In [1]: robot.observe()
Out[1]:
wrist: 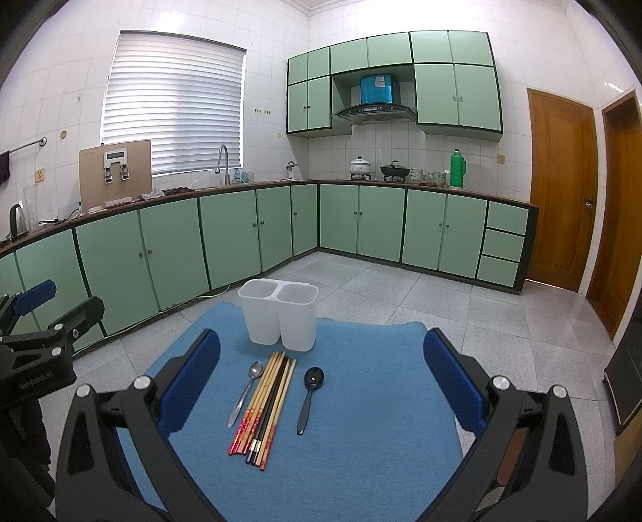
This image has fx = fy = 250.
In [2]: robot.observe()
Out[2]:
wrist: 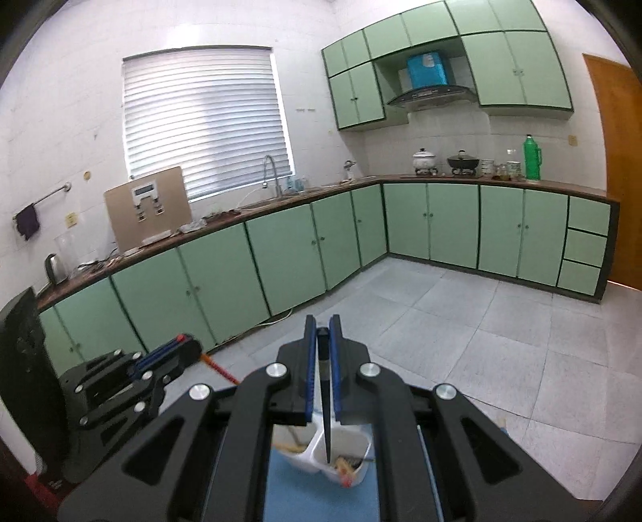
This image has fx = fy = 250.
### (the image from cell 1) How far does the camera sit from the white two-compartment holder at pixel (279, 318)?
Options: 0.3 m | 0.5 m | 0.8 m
0.5 m

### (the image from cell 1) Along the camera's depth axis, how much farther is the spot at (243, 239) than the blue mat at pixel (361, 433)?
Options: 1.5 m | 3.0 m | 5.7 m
1.5 m

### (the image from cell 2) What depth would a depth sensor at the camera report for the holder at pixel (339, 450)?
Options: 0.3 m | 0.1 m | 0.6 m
0.3 m

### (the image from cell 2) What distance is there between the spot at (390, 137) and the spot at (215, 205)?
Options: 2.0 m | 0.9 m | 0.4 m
2.0 m

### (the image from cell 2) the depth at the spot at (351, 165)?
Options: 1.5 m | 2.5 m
2.5 m

